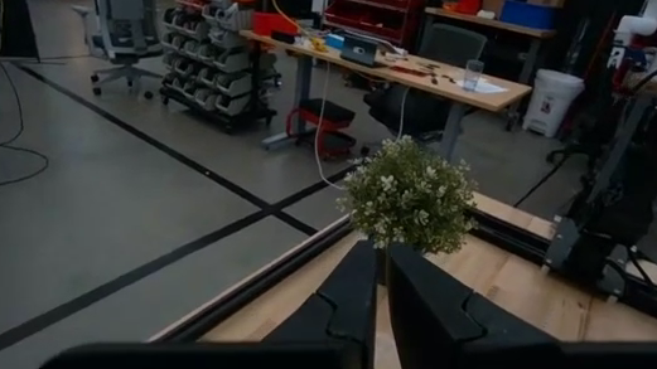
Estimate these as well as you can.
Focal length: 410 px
The distance between the lens and the surface at column 531, row 340 is 6cm.
The surface at column 33, row 53 appears at a camera distance of 448cm.
In this image, the depth of the surface at column 429, row 311 is roughly 7cm.
In this photo, of the surface at column 463, row 81 and the surface at column 397, row 234, the one closer to the camera is the surface at column 397, row 234.
Of the surface at column 62, row 149 and the surface at column 503, row 147, the lower depth value goes to the surface at column 62, row 149.
distance from the surface at column 463, row 81 to the surface at column 397, row 234 is roughly 212cm
